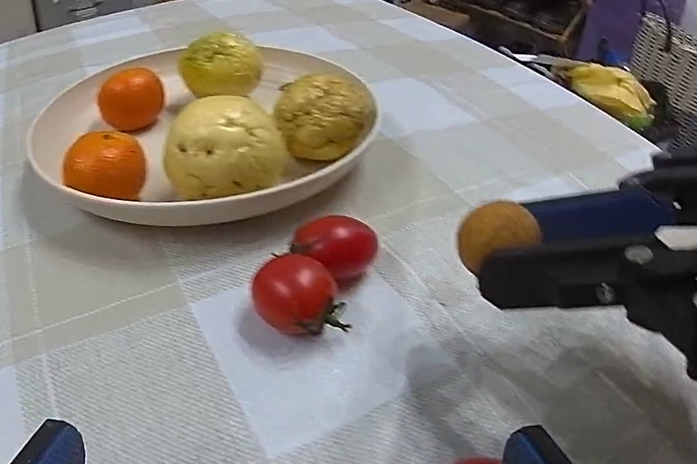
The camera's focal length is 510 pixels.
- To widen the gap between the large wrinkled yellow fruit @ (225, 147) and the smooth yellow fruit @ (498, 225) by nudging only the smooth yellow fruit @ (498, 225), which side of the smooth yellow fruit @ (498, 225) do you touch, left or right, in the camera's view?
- left
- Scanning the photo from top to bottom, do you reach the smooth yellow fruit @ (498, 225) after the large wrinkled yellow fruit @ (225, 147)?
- yes
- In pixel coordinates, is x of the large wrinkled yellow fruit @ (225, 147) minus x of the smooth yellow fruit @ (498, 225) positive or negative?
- negative
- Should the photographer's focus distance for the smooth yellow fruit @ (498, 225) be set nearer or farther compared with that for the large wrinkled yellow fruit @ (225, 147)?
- nearer
